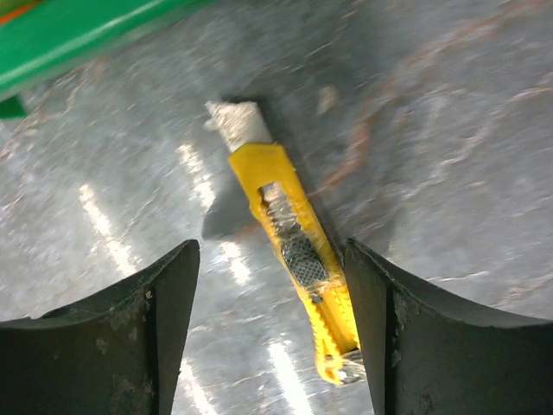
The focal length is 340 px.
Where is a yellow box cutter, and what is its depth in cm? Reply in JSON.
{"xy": [262, 166], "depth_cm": 13.6}
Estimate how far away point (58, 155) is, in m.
0.155
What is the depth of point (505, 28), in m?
0.115
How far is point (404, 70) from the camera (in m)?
0.124
